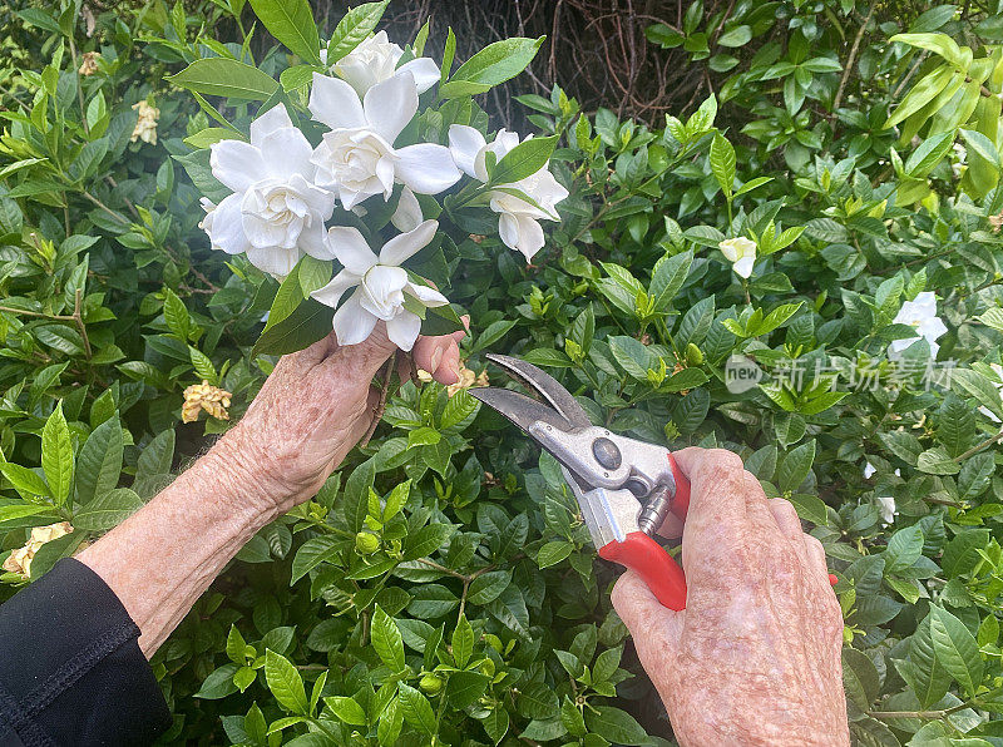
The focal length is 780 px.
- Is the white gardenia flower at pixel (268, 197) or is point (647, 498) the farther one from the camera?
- Of the white gardenia flower at pixel (268, 197) and point (647, 498), the one sitting further away is point (647, 498).
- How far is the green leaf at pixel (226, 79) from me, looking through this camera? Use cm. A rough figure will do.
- The depth of the green leaf at pixel (226, 79) is 42 cm.
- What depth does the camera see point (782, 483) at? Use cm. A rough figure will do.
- The camera sees point (782, 483) at a depth of 59 cm.
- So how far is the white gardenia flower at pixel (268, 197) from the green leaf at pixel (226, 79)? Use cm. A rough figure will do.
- The vector from the white gardenia flower at pixel (268, 197) to the green leaf at pixel (226, 79) has a length of 7 cm.
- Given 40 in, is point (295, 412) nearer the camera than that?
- Yes
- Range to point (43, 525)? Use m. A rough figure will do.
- The depth of point (43, 525) is 0.55 m.
